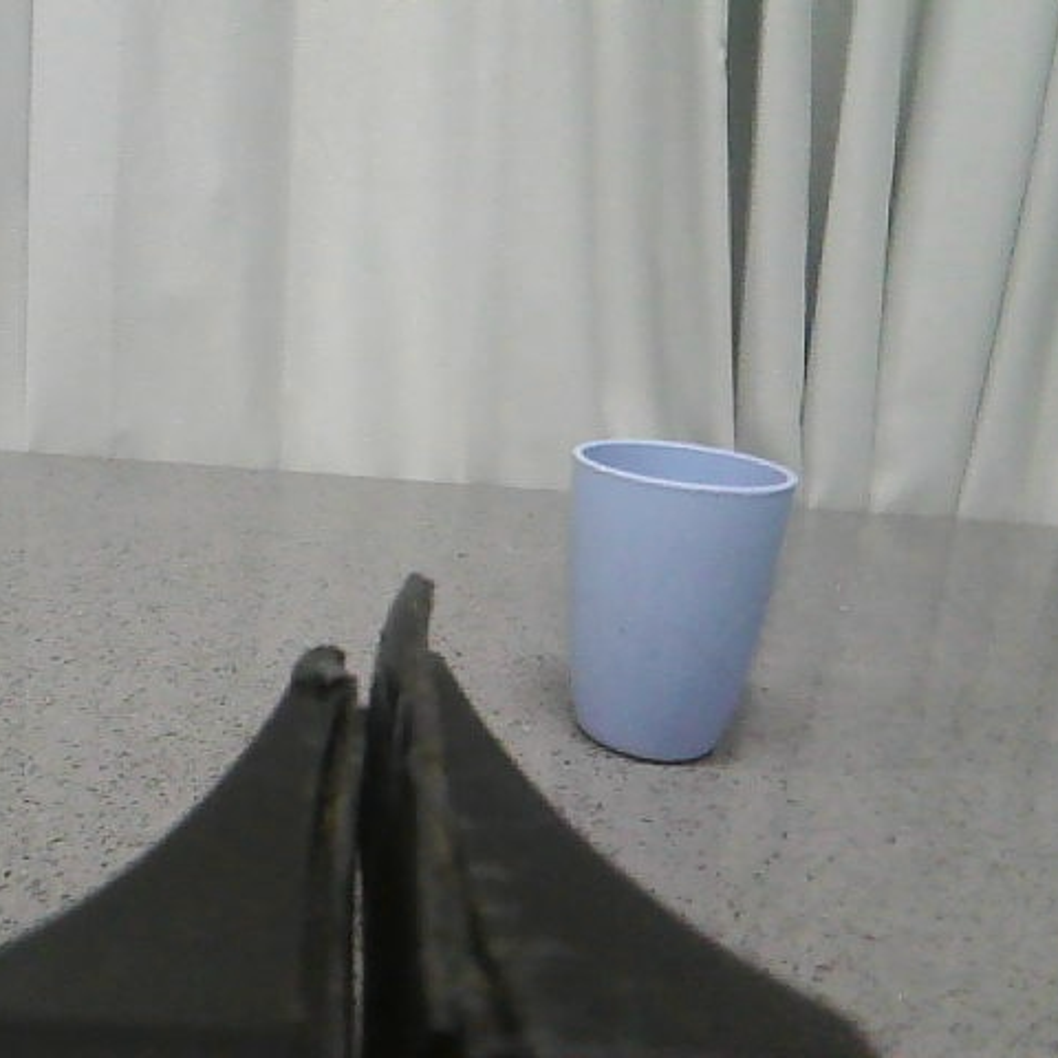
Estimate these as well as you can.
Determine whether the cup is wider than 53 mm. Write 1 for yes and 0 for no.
1

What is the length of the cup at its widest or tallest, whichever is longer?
roughly 123 mm

